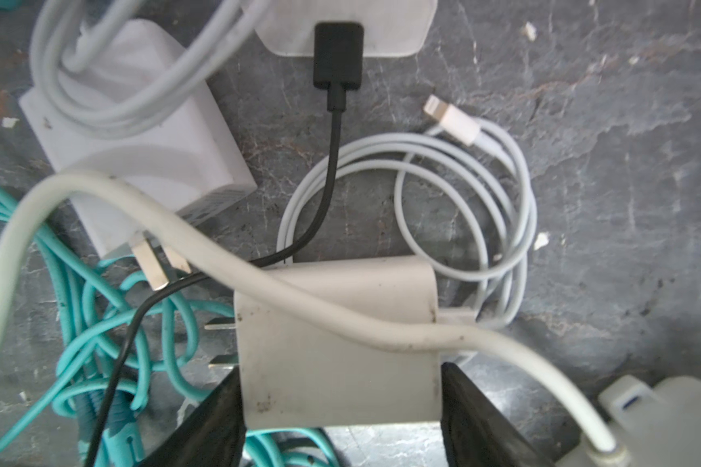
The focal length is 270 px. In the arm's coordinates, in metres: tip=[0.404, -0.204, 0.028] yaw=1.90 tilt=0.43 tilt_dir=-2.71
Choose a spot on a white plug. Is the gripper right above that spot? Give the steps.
White plug: pixel (325, 398)
Going straight down, the gripper lands at: (345, 384)
Offset right in the picture ≈ -0.004 m
Offset up in the picture ≈ 0.009 m (as if seen from straight overhead; perspective puts the point's pixel below the landing spot)
Picture right, in the arm's axes = (cos(yaw), sin(yaw)) = (cos(1.90), sin(1.90)) = (-0.323, 0.946)
Picture up, in the arm's axes = (-sin(yaw), cos(yaw)) = (-0.946, -0.323)
Move = offset right × picture right + offset up × picture up = -0.004 × (-0.323, 0.946) + 0.009 × (-0.946, -0.323) = (-0.007, -0.007) m
Target = tip + move = (0.404, -0.204) + (-0.007, -0.007) = (0.397, -0.211) m
Length of the move = √((-0.007)² + (-0.007)²) = 0.010 m
Lined up (within 0.02 m)? 0.010 < 0.02, so yes
